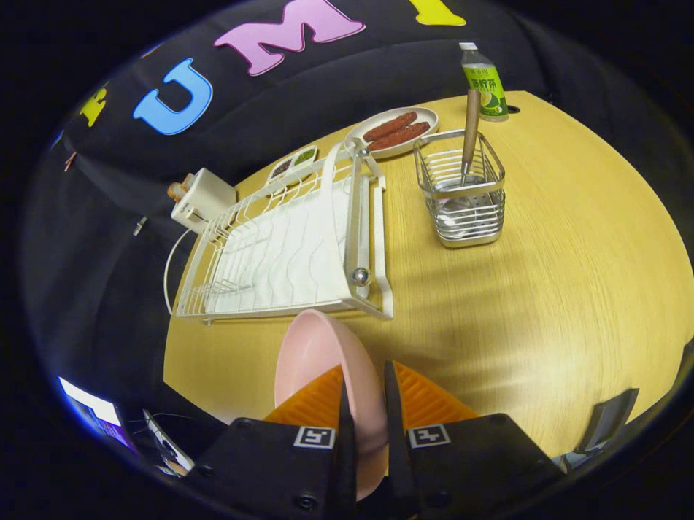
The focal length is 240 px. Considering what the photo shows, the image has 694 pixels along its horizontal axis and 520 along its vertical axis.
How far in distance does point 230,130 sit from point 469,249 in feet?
2.527

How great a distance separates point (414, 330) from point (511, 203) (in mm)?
207

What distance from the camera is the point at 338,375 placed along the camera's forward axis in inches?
4.60

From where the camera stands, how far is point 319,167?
34.0 cm

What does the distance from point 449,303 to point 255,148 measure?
76.3 centimetres

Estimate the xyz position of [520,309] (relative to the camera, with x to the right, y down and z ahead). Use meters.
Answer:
(0.162, 0.053, 0.177)

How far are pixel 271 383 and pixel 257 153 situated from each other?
2.449 ft

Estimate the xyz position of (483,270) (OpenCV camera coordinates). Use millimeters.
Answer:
(139, 12, 217)

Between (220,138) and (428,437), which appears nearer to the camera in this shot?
(428,437)

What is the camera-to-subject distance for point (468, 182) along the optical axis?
0.228 meters

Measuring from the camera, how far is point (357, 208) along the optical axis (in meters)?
0.257

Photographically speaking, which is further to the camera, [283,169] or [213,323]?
[283,169]

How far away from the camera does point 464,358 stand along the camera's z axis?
0.186 meters

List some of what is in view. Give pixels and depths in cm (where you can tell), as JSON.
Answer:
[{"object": "wooden-handled spoon", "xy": [471, 132], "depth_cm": 17.7}, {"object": "white toaster", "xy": [201, 200], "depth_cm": 50.7}, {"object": "green-labelled bottle", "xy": [484, 82]}, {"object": "pink plate", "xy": [318, 358]}, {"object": "white dish rack", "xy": [278, 252], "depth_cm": 39.8}, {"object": "yellow wooden worktop", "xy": [555, 289], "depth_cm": 16.2}]

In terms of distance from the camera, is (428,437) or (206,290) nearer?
(428,437)

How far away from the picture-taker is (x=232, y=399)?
0.307m

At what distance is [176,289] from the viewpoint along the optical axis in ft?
3.032

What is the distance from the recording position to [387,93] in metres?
0.492
